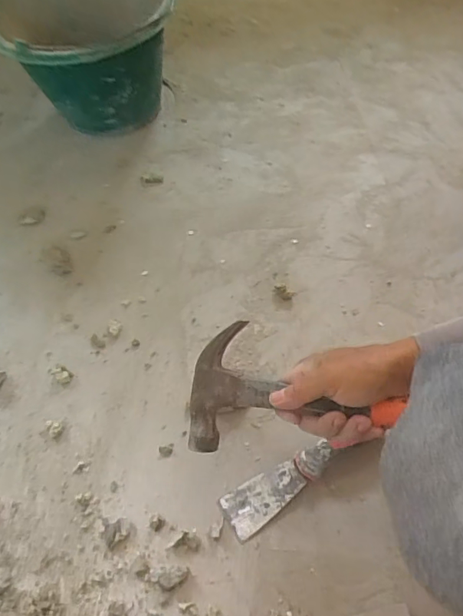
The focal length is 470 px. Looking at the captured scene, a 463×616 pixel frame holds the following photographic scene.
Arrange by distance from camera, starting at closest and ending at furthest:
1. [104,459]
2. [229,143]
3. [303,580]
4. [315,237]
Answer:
1. [303,580]
2. [104,459]
3. [315,237]
4. [229,143]

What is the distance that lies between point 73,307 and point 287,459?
12.95 inches

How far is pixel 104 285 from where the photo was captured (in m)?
0.62

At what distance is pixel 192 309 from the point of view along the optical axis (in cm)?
59.6

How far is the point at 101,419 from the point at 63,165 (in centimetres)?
39.4

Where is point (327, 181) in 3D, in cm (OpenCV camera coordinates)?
(14.4, -18.9, 70.0)

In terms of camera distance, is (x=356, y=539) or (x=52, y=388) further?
(x=52, y=388)

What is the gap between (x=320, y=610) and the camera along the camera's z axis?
0.43 meters

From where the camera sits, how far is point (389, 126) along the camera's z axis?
2.444 ft

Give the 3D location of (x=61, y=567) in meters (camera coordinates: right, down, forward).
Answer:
(-0.170, 0.259, 0.462)

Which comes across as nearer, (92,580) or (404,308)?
(92,580)

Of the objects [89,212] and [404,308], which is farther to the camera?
[89,212]

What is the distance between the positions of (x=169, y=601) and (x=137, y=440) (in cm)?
16.0

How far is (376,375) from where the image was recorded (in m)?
0.37

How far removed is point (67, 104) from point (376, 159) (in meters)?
0.46

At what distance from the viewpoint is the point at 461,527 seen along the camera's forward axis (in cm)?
14.3

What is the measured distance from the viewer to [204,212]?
67.3 cm

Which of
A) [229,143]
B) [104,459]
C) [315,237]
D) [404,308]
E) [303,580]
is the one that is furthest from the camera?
[229,143]

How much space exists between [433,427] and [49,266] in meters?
0.57

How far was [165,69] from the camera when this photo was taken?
2.552ft

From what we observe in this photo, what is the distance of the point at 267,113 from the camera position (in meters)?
0.77

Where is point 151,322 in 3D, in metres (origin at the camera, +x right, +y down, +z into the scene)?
(-0.101, 0.018, 0.593)

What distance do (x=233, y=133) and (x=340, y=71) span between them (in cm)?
23.8
